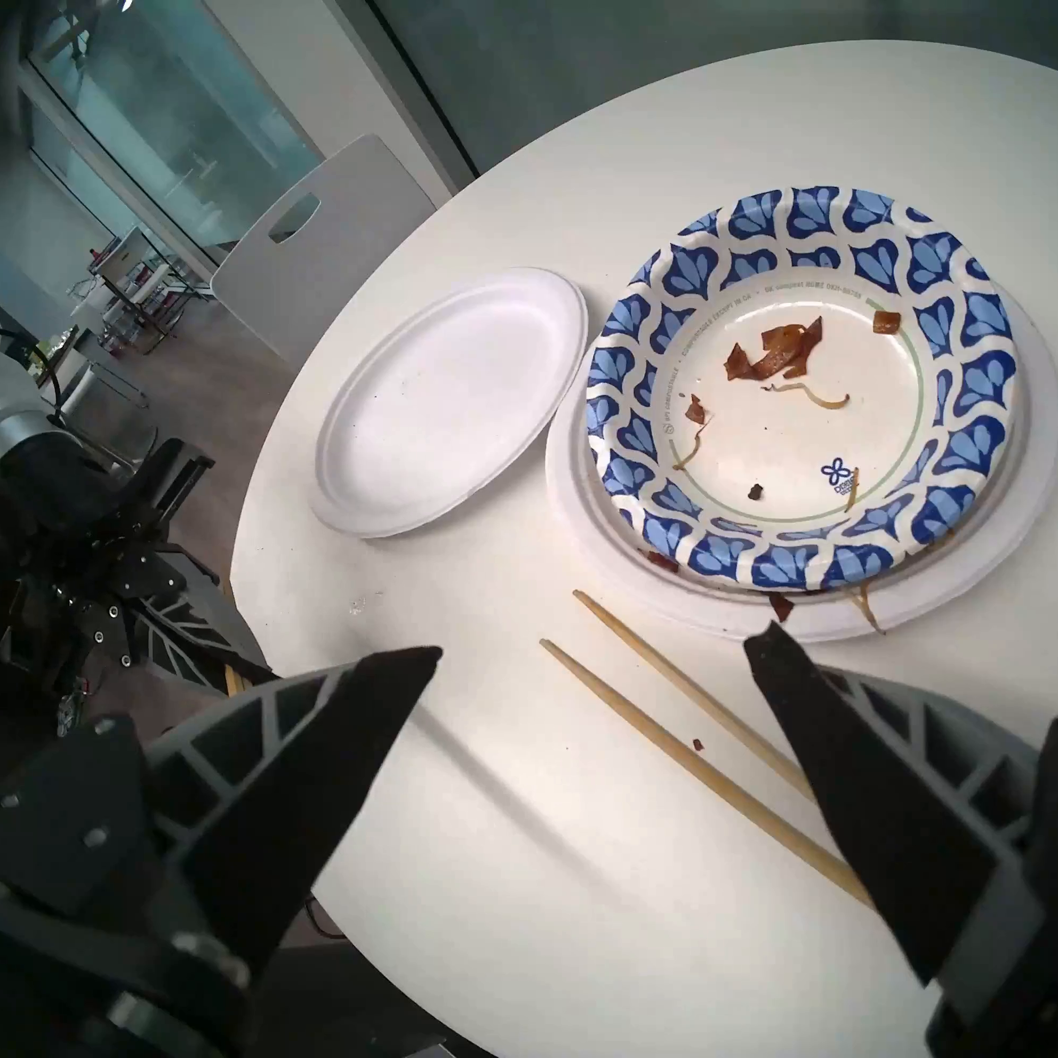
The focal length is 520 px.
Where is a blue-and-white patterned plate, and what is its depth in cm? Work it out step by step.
Pixel: (792, 255)
Edge pixels: (587, 388), (1012, 388)
Size in pixels = 1012 - 587 = 425 px
True size ≈ 17.7 cm
Distance = focal length * true size / size in pixels = 520 * 17.7 / 425 = 21.7 cm
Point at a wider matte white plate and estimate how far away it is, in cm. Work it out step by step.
Pixel: (465, 383)
Edge pixels: (313, 508), (581, 295)
Size in pixels = sqrt((581 - 313)^2 + (508 - 295)^2) = 342 px
True size ≈ 25.2 cm
Distance = focal length * true size / size in pixels = 520 * 25.2 / 342 = 38.3 cm
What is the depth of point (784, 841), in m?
0.18
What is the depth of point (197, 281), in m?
3.79
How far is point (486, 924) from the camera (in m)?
0.20
